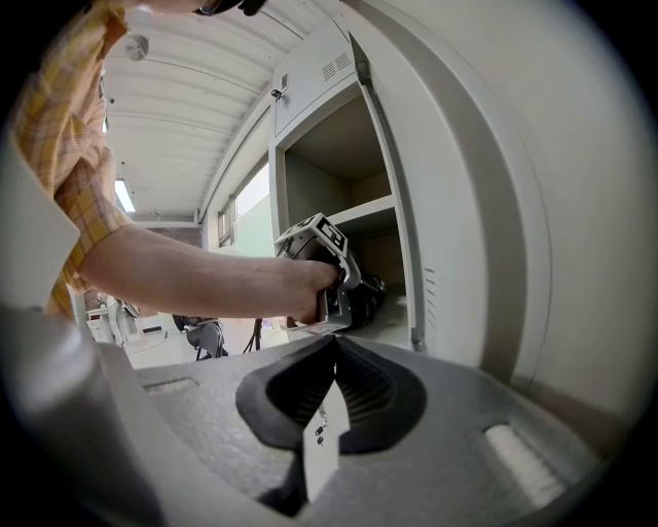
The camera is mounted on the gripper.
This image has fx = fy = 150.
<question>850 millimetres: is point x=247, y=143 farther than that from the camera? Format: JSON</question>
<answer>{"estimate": true}</answer>
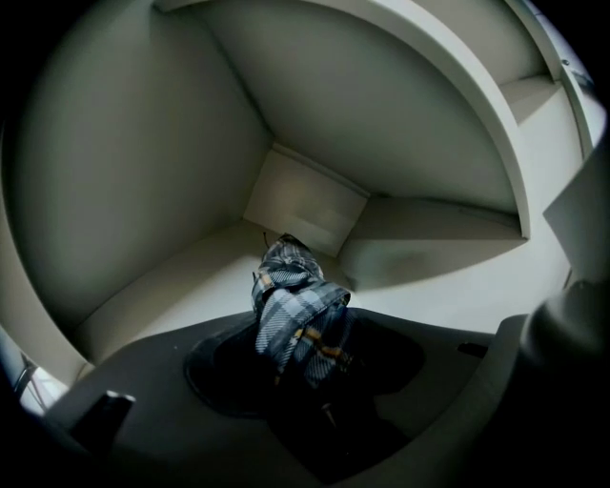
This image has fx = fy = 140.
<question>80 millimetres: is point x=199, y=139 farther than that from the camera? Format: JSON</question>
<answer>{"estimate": true}</answer>
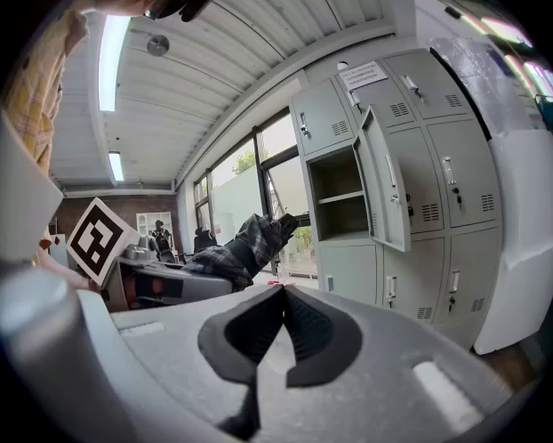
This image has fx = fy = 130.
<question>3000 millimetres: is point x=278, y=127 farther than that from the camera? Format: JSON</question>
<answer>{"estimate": false}</answer>
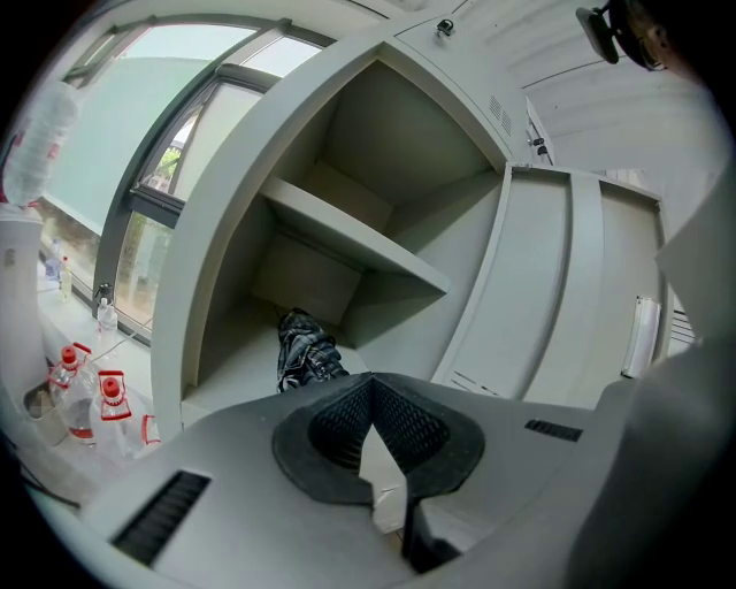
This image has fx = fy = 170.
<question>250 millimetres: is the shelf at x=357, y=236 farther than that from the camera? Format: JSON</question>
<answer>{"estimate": false}</answer>
